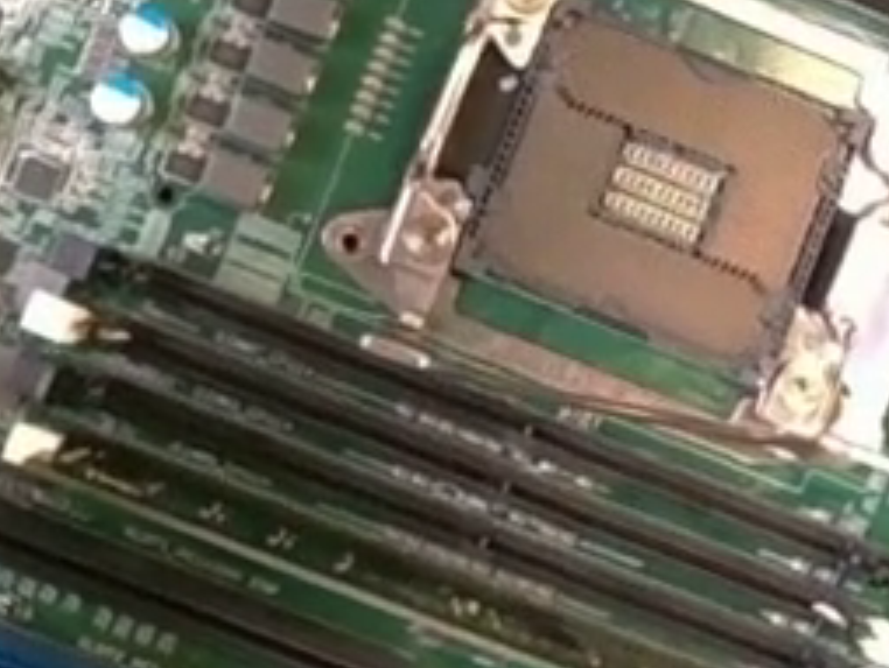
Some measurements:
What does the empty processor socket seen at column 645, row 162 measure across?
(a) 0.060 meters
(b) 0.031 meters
a
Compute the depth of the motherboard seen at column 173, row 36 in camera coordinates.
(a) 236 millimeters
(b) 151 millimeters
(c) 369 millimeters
a
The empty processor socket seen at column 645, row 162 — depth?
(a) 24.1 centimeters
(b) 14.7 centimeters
a
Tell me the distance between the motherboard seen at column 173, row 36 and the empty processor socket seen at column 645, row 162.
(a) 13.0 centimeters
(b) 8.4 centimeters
b
